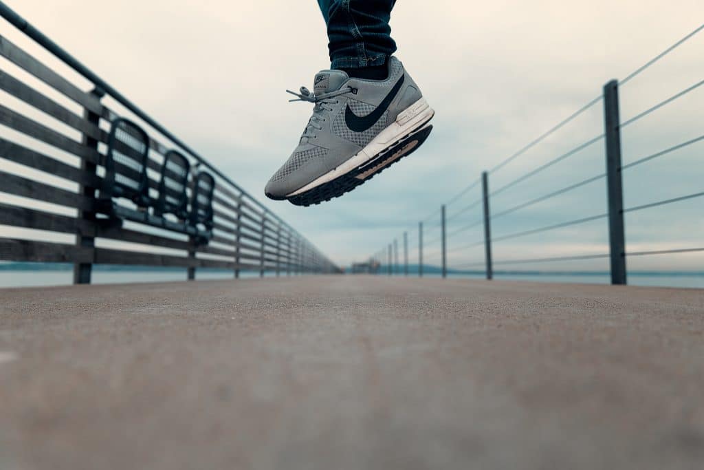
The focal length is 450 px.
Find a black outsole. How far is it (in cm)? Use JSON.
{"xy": [364, 171], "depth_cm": 67.6}
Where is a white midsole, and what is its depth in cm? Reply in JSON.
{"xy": [378, 143], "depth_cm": 66.7}
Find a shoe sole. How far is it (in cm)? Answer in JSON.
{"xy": [371, 155], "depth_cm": 66.2}
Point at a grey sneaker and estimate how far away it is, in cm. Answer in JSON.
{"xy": [352, 135], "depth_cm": 66.0}
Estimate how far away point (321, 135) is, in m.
0.656
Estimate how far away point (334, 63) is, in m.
0.680
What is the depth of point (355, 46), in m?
0.658
